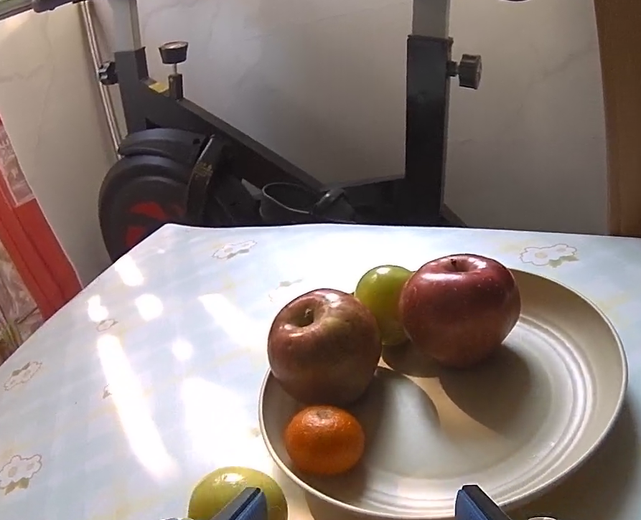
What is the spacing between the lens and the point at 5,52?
3.623 feet

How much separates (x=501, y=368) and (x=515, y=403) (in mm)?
30

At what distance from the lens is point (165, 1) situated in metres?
1.214

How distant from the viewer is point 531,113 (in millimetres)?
981

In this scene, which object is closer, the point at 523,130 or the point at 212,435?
the point at 212,435

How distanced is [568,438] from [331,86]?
1.067 meters

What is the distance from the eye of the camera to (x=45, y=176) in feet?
4.039

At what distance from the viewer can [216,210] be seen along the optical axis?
1050 millimetres

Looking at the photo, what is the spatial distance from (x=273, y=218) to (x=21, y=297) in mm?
485

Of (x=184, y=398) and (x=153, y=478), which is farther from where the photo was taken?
(x=184, y=398)

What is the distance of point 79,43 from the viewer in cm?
130.2

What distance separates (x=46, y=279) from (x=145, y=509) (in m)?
0.758

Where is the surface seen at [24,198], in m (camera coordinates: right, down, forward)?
(-0.534, -0.136, 0.870)

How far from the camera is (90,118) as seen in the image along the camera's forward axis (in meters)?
1.352

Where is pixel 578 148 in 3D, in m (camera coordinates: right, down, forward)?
(0.501, -0.242, 0.969)

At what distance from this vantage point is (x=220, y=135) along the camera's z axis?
3.284 ft

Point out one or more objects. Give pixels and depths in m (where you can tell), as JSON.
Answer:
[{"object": "yellow-green fruit", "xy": [227, 494]}, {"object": "cream plate", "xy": [586, 365], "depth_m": 0.264}, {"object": "green fruit", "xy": [382, 290], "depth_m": 0.325}, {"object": "mandarin", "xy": [324, 440], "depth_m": 0.245}]

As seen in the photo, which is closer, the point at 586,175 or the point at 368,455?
the point at 368,455
